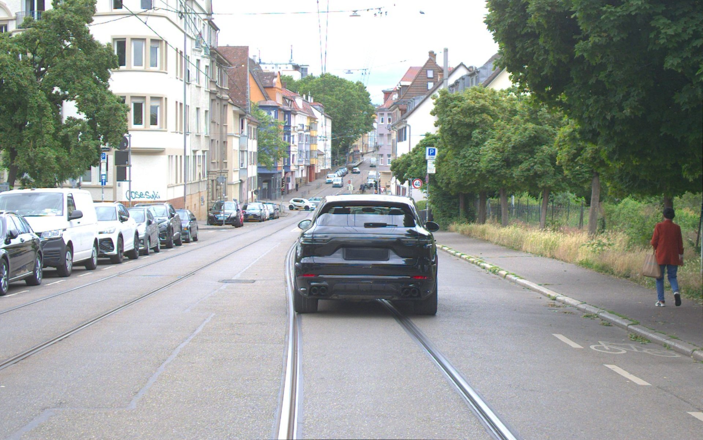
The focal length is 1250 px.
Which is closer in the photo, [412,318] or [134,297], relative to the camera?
[412,318]

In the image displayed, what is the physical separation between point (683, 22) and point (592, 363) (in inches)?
180

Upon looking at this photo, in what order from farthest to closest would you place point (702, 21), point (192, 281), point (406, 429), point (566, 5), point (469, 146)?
point (469, 146) > point (192, 281) > point (566, 5) > point (702, 21) > point (406, 429)

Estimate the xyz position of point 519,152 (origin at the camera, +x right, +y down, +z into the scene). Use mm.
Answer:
(5567, -2035, 40953)

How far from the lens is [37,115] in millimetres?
43136

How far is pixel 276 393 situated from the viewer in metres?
10.3

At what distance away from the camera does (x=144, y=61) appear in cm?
7140

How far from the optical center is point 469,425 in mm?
8867

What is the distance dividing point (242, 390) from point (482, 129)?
128 ft

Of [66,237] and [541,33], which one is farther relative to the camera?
[66,237]

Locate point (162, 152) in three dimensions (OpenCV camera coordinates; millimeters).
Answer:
(-10768, -3575, 72138)

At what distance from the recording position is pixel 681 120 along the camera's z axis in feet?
55.4

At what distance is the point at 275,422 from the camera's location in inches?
353

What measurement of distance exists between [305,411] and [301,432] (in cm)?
95

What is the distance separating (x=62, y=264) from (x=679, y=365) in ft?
54.1

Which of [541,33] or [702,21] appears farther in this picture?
[541,33]

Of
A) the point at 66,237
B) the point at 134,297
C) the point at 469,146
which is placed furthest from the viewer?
the point at 469,146

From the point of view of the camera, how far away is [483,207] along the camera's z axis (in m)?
66.6

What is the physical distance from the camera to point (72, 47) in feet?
150

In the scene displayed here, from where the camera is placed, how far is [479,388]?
34.9 feet

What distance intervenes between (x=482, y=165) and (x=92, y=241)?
894 inches

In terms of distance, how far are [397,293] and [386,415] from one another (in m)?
6.97

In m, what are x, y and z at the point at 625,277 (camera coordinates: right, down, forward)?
(6.06, 1.35, 27.49)
